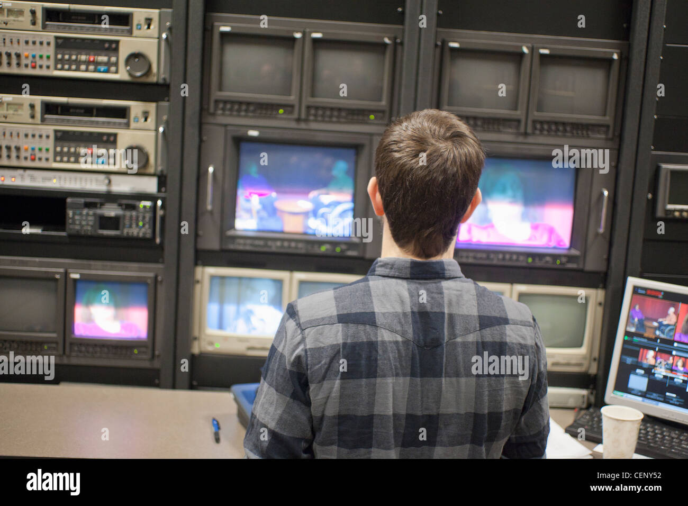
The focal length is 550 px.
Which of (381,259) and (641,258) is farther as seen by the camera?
(641,258)

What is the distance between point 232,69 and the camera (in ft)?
6.08

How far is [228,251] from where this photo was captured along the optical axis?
1.93 m

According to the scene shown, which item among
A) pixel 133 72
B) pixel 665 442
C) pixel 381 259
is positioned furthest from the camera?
pixel 133 72

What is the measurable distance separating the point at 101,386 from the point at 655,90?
2.13 meters

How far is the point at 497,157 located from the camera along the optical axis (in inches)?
75.5

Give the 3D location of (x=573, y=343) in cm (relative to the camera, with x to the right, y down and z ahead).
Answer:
(83, 33, 198)

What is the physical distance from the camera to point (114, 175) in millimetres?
1894

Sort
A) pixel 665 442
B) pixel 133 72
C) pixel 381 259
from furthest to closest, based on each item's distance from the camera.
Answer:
pixel 133 72 > pixel 665 442 > pixel 381 259

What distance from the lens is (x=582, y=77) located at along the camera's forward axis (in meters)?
1.89

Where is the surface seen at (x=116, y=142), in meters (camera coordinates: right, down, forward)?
(-0.78, -0.38, 1.88)

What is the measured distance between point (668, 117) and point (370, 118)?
39.8 inches

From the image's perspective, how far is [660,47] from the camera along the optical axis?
5.93 feet

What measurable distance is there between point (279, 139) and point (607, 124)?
1.12m

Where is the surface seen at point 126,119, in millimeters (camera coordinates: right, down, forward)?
(-749, -460, 1883)

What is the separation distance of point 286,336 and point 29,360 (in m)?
1.50

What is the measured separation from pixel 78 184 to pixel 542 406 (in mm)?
1657

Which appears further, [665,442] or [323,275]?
[323,275]

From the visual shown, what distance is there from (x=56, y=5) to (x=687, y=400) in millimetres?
2329

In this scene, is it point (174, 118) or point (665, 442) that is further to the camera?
point (174, 118)

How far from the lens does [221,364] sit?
1.94 m

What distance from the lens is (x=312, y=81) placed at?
1.86 metres

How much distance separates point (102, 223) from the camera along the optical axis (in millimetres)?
1877
